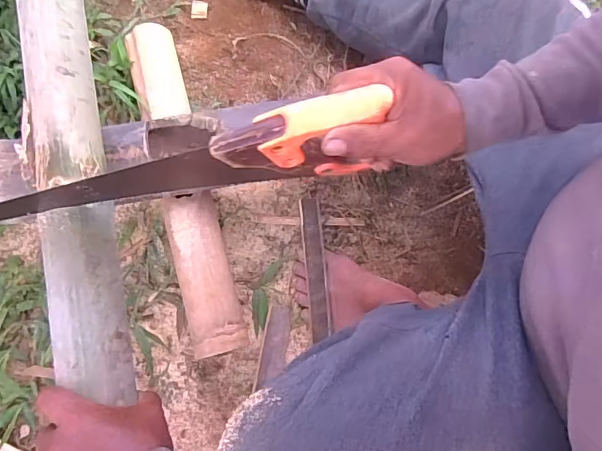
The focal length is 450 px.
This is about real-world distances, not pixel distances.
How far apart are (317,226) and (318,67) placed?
277 mm

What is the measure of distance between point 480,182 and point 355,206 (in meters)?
0.20

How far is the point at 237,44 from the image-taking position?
2.429ft

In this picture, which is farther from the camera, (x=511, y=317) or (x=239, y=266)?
(x=239, y=266)

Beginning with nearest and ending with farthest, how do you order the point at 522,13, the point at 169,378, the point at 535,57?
the point at 535,57
the point at 522,13
the point at 169,378

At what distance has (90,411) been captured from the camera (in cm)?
36.3

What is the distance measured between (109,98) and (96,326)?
0.42 metres

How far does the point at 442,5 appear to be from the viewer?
56.3 cm

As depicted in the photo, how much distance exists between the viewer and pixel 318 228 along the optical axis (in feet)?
2.05

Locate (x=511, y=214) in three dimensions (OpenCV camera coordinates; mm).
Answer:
(205, -11, 445)

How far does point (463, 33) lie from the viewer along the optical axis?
0.54 m

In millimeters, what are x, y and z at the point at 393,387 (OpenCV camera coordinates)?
(54, 95, 263)

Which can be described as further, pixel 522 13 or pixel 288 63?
pixel 288 63

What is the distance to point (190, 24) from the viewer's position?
2.431 ft

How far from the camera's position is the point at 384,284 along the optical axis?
22.90 inches

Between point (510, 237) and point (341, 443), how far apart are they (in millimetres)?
286

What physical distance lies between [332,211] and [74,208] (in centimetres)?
35.3

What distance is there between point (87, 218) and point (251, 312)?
0.27 m

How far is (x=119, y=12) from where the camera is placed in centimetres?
73.1

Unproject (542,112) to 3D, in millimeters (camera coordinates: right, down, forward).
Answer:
(180, -84, 341)

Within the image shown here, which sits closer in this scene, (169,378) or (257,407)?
(257,407)

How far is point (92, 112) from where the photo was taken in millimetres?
465

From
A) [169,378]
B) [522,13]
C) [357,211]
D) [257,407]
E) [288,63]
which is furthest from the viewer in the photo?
[288,63]
